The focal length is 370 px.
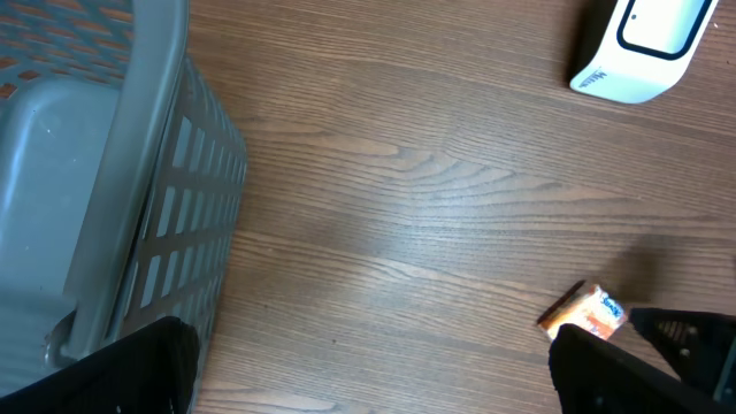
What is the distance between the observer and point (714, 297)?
0.419 metres

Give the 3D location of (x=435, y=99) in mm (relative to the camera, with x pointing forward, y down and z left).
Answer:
(411, -120, -72)

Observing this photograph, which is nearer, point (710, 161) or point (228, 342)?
point (228, 342)

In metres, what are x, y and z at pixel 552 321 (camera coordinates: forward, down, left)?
(0.403, 0.123, -0.198)

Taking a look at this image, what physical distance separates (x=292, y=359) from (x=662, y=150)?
475 mm

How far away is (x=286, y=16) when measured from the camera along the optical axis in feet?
1.332

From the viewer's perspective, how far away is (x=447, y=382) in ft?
1.329

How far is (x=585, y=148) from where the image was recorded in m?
0.417

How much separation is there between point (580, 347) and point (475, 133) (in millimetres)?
354

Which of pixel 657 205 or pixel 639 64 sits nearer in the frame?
pixel 639 64

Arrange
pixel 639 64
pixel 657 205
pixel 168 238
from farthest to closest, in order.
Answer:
1. pixel 657 205
2. pixel 639 64
3. pixel 168 238

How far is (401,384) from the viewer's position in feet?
1.323

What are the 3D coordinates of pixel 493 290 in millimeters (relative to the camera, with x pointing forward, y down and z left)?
(409, 90, -136)

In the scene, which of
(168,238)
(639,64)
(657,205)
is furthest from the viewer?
(657,205)

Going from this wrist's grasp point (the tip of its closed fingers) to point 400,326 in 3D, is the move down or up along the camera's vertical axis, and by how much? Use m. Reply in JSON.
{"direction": "down", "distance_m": 0.094}

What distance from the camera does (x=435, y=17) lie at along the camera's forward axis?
413mm

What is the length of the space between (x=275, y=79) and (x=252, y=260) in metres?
0.196

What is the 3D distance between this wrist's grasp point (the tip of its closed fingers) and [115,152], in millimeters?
95

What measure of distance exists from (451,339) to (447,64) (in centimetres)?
30.2

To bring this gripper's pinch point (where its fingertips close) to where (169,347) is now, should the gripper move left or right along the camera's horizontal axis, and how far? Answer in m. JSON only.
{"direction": "left", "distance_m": 0.046}

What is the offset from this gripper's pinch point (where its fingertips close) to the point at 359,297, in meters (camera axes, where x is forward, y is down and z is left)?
(0.308, 0.062, 0.010)

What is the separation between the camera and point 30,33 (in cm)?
28.0

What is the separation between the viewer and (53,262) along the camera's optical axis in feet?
1.200

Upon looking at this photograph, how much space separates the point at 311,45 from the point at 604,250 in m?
0.396

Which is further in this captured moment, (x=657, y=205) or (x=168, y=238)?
(x=657, y=205)

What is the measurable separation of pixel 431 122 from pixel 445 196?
3.23 inches

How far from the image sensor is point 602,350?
7.7cm
